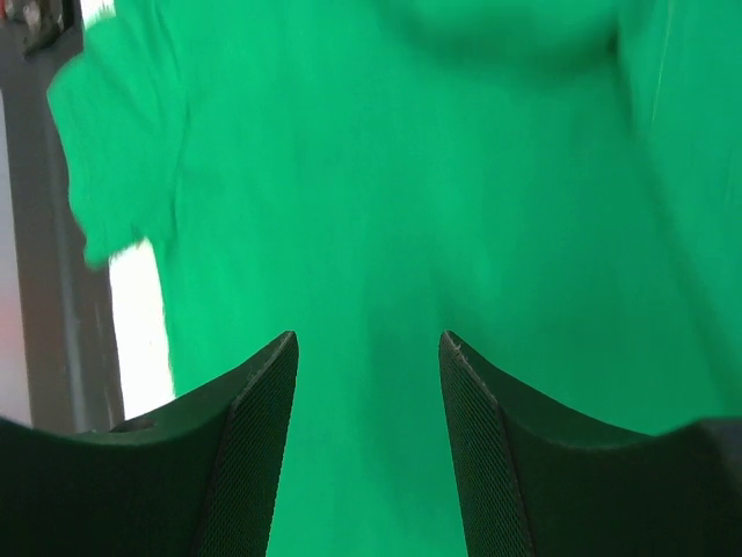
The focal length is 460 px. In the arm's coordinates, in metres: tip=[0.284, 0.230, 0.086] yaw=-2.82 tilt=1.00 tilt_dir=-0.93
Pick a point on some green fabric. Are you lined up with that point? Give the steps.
Green fabric: at (366, 176)
Spot straight below the gripper: (437, 332)
Offset right in the picture ≈ -0.035 m
Offset up in the picture ≈ 0.078 m
Picture right, in the arm's axes = (cos(yaw), sin(yaw)) = (cos(-2.82), sin(-2.82)) = (-0.949, -0.316)
Picture up, in the arm's axes = (-sin(yaw), cos(yaw)) = (0.316, -0.949)
Move = offset right · picture right + offset up · picture up = -0.035 · (-0.949, -0.316) + 0.078 · (0.316, -0.949) = (0.058, -0.063) m
New position = tip + move = (0.284, 0.230) + (0.058, -0.063) = (0.342, 0.167) m
Length of the move = √(0.058² + (-0.063)²) = 0.086 m
Lined up (within 0.02 m)? 0.086 ≥ 0.02, so no
